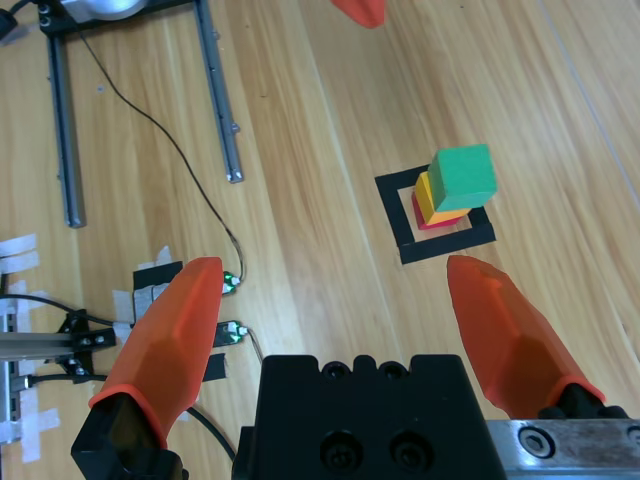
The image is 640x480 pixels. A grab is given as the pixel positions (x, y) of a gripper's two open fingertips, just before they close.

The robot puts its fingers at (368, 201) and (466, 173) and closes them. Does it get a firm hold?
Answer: No

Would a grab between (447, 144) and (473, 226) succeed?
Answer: Yes

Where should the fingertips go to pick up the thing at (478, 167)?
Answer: [[403, 186], [508, 183]]

